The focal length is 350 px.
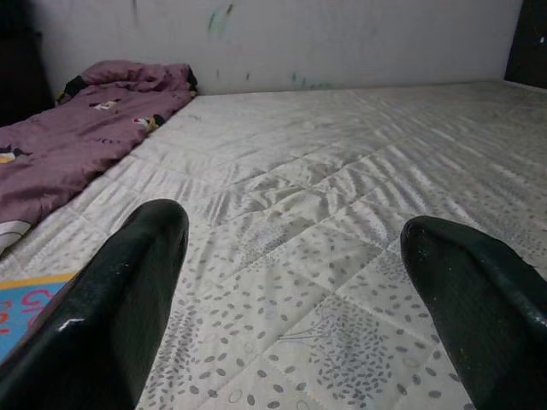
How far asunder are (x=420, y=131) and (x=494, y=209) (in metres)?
0.392

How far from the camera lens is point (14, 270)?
0.410m

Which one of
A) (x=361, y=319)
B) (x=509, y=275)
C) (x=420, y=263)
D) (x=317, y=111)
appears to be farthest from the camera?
(x=317, y=111)

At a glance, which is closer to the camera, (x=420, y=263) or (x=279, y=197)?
(x=420, y=263)

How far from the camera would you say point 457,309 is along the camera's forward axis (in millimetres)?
76

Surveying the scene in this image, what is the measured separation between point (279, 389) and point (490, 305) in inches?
8.97

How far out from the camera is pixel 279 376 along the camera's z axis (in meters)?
0.267

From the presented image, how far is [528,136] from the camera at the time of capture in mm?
770

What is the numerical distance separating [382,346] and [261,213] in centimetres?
26.1

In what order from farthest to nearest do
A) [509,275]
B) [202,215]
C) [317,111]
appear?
[317,111], [202,215], [509,275]

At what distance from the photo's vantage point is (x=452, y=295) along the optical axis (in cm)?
7.8

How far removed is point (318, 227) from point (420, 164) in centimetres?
29.7

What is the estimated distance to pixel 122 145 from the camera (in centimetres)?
78.7

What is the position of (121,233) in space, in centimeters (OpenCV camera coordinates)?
(-3.3, 0.6, 7.6)

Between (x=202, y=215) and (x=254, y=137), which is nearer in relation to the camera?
(x=202, y=215)

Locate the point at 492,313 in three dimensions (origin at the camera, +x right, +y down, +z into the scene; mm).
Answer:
(41, 21, 65)

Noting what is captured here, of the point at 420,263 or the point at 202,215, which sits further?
the point at 202,215

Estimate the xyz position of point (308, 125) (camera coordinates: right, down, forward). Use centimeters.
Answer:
(8.6, -20.4, 90.6)

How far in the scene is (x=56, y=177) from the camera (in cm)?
60.1

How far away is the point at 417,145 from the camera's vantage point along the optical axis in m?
0.734

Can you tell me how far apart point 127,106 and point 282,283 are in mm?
931

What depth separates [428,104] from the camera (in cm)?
109.0

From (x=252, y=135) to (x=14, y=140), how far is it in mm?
573
